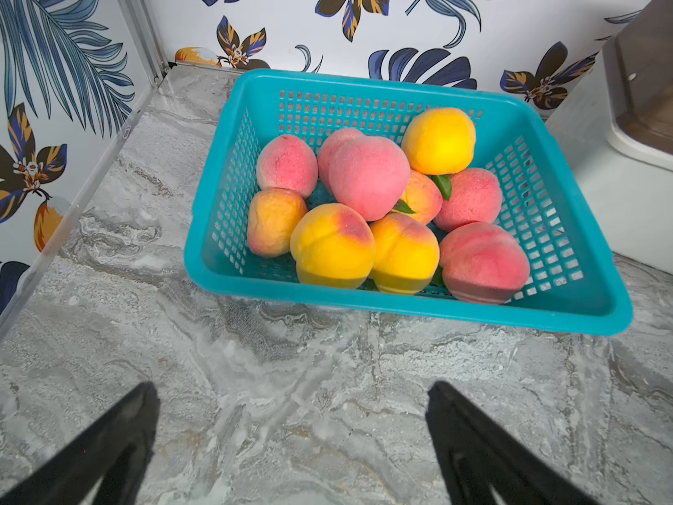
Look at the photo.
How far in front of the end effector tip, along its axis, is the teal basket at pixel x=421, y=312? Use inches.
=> 4.0 inches
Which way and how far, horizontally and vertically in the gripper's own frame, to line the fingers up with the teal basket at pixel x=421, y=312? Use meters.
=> Right by 0.095 meters; down by 0.052 meters
